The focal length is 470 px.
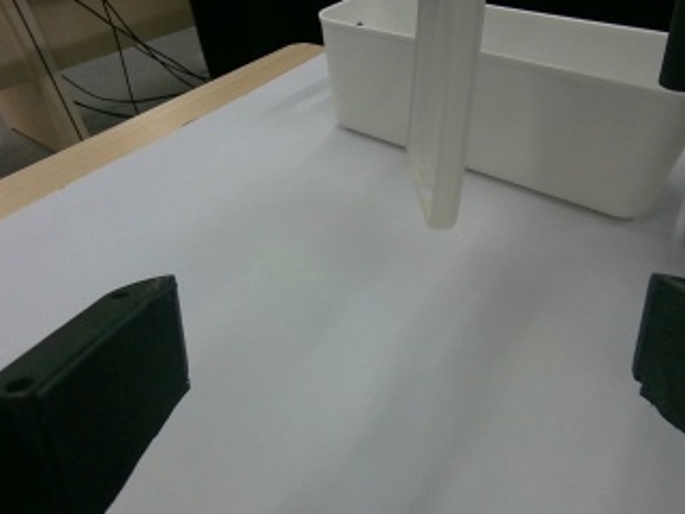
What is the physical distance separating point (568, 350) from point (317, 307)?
0.457 feet

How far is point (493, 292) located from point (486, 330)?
0.097ft

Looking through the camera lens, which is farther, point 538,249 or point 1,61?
point 1,61

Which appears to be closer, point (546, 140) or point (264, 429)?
point (264, 429)

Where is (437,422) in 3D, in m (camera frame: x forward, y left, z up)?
(0.214, -0.045, -0.078)

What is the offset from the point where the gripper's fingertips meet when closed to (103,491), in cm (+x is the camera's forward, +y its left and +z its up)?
(-4.4, 5.1, -2.6)

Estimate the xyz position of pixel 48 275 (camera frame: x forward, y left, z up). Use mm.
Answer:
(301, 183, -11)

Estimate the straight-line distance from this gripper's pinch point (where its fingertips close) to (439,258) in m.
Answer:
0.189

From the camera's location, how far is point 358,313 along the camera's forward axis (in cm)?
26.5

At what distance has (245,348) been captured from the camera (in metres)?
0.252

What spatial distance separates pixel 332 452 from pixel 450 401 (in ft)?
0.200

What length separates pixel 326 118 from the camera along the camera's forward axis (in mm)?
443

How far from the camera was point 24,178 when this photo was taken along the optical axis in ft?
1.381

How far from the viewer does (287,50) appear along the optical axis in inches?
24.98

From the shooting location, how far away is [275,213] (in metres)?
0.339

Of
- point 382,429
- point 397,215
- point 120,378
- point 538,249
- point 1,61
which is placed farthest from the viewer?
point 1,61

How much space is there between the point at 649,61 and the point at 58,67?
1.667 m

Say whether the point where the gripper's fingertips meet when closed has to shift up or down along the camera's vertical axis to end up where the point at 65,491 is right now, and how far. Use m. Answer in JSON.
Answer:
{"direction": "down", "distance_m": 0.022}

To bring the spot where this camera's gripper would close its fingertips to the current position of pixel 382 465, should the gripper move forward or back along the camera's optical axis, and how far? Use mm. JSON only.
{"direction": "forward", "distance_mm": 89}

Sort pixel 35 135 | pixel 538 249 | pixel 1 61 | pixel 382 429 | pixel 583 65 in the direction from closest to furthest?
pixel 382 429 → pixel 538 249 → pixel 583 65 → pixel 1 61 → pixel 35 135

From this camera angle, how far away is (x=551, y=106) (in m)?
0.283

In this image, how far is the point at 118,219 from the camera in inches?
13.40

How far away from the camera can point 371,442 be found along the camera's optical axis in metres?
0.210

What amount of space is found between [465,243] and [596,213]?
102 mm

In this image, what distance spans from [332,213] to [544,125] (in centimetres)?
15.4

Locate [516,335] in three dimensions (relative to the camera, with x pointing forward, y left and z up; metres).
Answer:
(0.248, -0.096, -0.043)

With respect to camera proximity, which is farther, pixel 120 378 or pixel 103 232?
pixel 103 232
